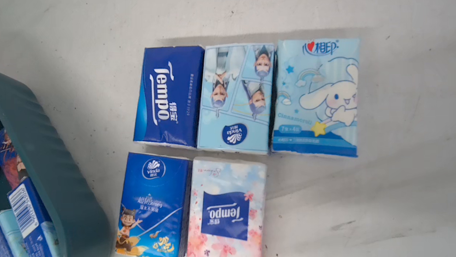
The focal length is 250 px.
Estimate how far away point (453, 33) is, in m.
0.163
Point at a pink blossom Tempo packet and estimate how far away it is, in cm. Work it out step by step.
Pixel: (226, 206)
Endpoints: (189, 216), (262, 220)
Apparent size = sqrt((262 - 189)**2 + (220 - 216)**2) = 73 px
True size ~ 5.1 cm
Distance from the camera = focal length * true size / apparent size = 250 * 5.1 / 73 = 17.5 cm
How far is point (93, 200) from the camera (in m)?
0.218
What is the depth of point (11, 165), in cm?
23.1
